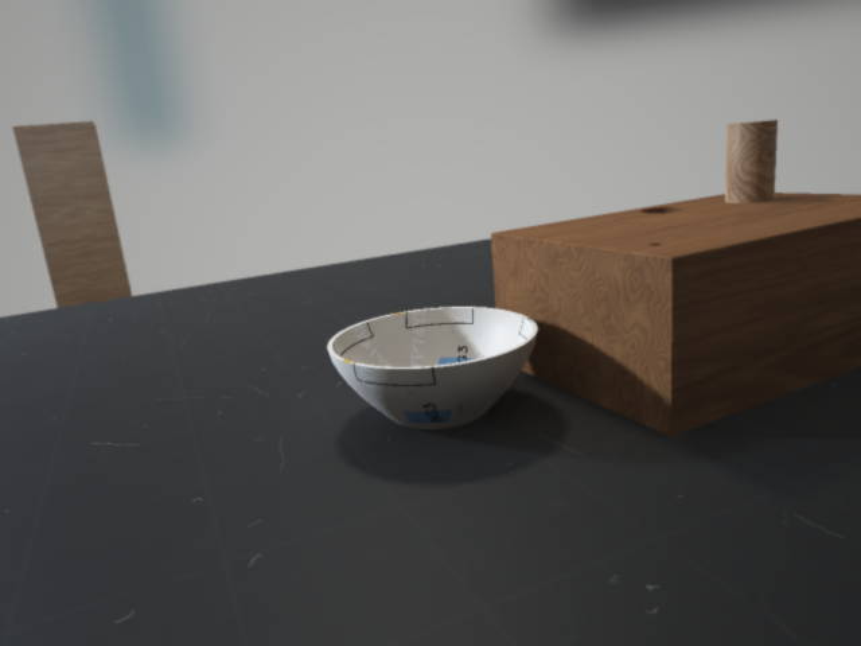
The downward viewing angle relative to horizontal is 15 degrees.
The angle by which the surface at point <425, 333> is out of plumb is 28 degrees.
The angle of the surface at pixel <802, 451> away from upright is 90 degrees.
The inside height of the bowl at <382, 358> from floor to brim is 1.2 inches.
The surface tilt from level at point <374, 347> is 61 degrees.
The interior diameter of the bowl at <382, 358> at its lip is 3.6 inches.
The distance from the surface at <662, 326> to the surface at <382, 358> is 5.5 inches.
